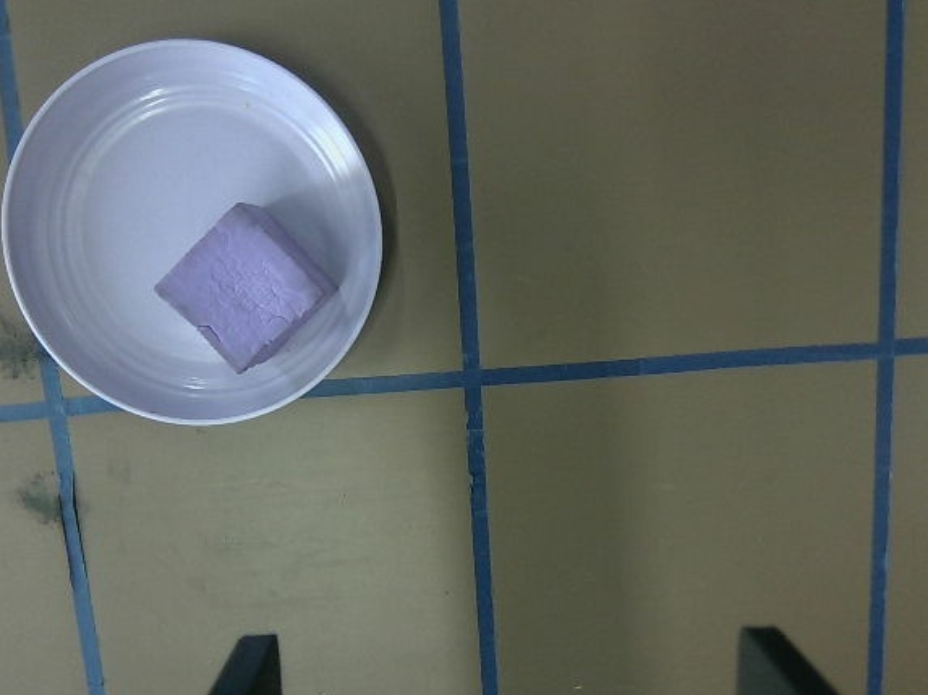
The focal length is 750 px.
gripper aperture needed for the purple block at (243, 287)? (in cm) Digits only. 6.1
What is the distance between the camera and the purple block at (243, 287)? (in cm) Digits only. 35.6
